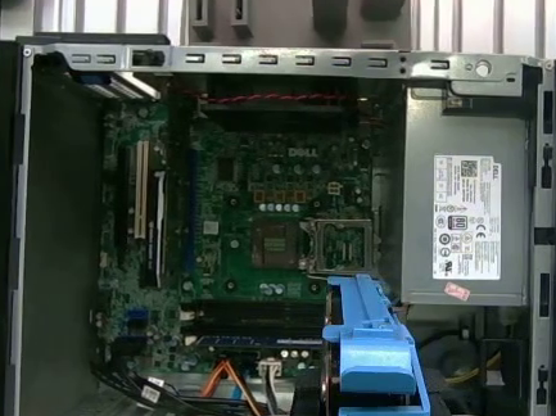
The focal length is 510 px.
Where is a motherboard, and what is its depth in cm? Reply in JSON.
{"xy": [229, 224], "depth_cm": 45.8}
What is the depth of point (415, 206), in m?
0.32
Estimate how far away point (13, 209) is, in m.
0.30
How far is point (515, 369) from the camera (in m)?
0.32
